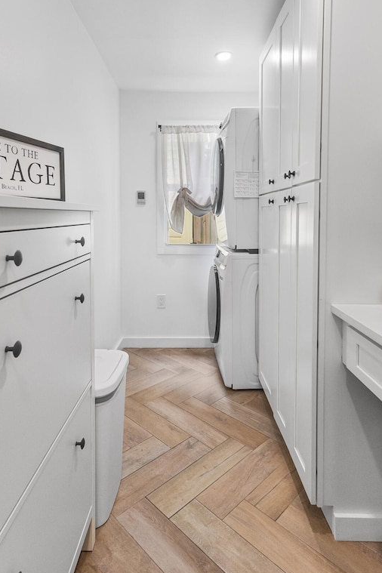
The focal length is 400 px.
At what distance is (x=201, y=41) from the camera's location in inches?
101

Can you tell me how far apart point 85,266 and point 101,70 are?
2175mm

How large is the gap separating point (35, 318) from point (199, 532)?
1152 mm

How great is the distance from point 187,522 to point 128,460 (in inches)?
19.8

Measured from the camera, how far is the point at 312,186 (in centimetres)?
144

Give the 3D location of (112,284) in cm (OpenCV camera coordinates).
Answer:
(-67, -2, 336)

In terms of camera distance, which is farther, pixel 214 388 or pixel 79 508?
pixel 214 388

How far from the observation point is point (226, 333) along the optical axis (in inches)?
108

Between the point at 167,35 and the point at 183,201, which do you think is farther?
the point at 183,201

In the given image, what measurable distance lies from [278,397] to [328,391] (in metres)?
0.65

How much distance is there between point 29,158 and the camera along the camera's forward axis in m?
1.62

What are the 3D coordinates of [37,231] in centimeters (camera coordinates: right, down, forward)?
(-35, -12, 89)

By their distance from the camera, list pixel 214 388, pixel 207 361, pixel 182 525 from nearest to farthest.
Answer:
pixel 182 525
pixel 214 388
pixel 207 361

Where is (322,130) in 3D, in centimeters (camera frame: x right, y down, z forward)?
(46, -54, 137)

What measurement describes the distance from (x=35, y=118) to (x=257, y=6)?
1.40 metres

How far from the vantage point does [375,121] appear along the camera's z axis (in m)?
1.37

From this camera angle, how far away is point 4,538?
757 millimetres

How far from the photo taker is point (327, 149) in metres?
1.37

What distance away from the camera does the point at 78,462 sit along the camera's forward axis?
124 cm

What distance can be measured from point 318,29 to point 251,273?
1574 mm

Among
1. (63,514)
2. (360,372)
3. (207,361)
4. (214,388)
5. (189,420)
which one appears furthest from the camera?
(207,361)

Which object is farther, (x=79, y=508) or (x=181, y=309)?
(x=181, y=309)

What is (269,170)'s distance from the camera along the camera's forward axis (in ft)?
7.27
